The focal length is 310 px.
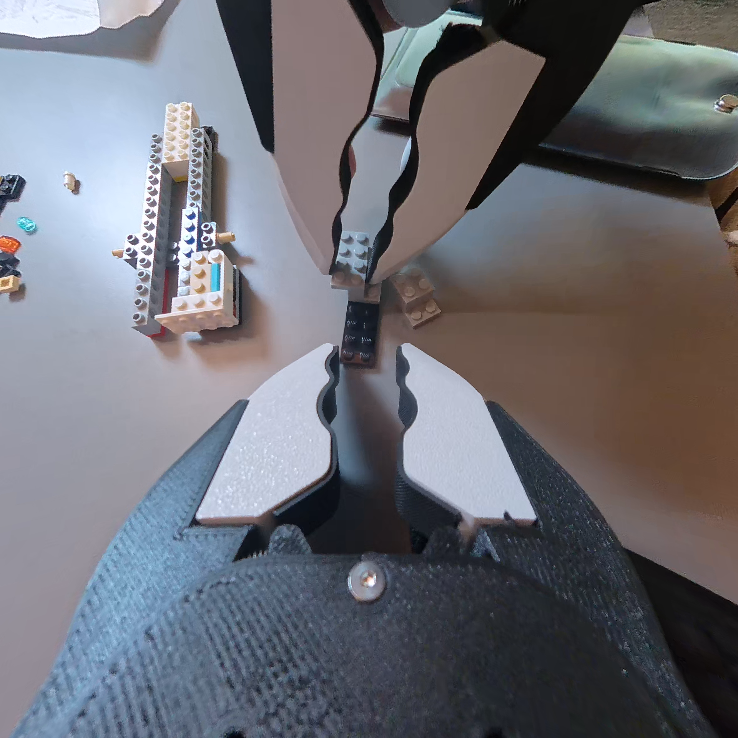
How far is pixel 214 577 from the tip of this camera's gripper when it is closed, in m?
0.106

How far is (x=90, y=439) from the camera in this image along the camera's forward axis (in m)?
0.145

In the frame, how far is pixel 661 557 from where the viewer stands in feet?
0.394

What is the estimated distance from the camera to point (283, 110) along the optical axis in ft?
0.289

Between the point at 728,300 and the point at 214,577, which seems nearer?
the point at 214,577

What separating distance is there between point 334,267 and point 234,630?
0.133 metres

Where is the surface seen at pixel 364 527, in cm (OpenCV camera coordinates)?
(-0.2, 6.6, 12.8)

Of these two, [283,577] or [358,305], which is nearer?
[283,577]

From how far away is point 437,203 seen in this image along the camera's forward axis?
109 mm

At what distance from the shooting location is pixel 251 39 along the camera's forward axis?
7.6cm

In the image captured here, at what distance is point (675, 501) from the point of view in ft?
0.412

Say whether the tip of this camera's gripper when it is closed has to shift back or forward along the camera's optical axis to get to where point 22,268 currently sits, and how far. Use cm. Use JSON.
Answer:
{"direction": "forward", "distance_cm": 3.2}

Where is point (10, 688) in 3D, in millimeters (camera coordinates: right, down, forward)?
(-134, 120, 116)

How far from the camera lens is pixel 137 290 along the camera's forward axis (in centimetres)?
15.2

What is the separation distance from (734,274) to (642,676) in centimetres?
20.4

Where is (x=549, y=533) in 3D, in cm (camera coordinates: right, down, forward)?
(3.6, 3.2, 6.1)

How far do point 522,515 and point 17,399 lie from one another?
0.731ft

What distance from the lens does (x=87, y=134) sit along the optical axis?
20.9cm

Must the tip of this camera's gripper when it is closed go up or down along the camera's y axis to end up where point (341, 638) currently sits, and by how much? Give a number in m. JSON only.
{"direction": "down", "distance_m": 0.047}

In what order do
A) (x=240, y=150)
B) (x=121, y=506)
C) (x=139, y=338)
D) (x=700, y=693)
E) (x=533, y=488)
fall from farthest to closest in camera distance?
(x=240, y=150) → (x=139, y=338) → (x=121, y=506) → (x=700, y=693) → (x=533, y=488)

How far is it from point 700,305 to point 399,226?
0.512 feet

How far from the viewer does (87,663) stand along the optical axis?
0.044 metres

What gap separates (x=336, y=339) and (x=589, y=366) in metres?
0.121

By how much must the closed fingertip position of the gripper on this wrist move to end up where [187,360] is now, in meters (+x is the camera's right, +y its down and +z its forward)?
(-0.091, 0.005, 0.011)

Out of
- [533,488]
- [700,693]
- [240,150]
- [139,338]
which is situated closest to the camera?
[533,488]

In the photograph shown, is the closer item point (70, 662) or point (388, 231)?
point (70, 662)

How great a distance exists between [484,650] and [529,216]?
19.4cm
